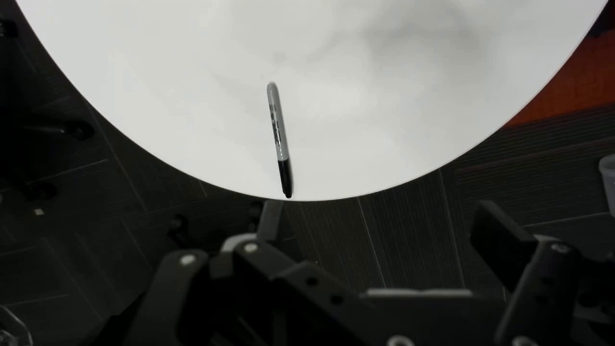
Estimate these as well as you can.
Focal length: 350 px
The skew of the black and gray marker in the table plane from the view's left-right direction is 84 deg.
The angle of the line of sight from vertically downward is 25 deg.
